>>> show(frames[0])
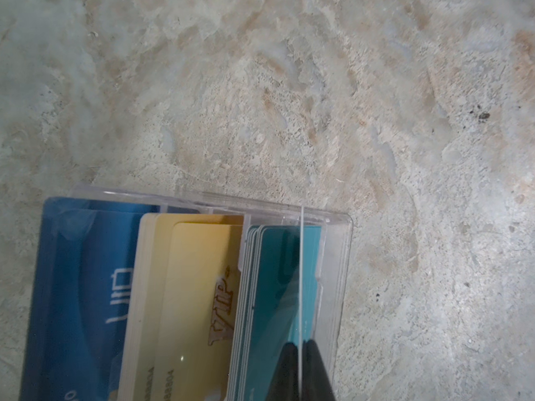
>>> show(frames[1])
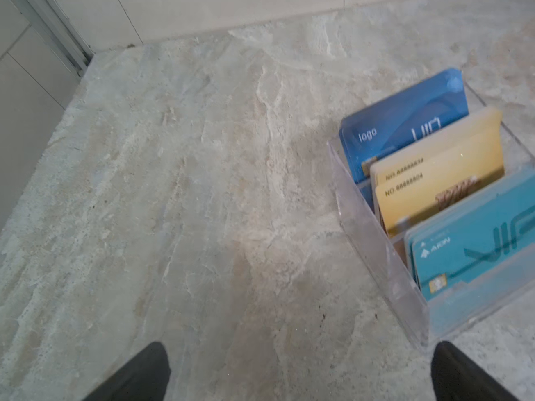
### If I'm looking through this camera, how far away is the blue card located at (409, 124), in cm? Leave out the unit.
16.3

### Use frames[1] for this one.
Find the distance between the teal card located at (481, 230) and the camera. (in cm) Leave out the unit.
14.1

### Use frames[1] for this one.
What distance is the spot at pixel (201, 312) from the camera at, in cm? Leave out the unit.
20.0

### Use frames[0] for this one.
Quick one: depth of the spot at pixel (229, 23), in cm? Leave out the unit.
17.1

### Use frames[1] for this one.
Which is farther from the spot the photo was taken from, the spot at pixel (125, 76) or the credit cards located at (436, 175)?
spot at pixel (125, 76)

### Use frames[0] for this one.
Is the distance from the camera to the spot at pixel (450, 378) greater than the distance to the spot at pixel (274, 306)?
yes

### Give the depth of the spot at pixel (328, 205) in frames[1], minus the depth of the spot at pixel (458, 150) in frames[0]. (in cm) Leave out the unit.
7.1

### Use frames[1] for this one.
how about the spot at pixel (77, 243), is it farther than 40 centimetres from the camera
no

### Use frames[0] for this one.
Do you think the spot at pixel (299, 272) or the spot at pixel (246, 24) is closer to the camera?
spot at pixel (299, 272)

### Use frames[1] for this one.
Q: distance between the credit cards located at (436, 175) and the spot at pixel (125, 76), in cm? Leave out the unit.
38.7

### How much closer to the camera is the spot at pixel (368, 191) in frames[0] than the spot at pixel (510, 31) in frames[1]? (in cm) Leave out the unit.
12.1

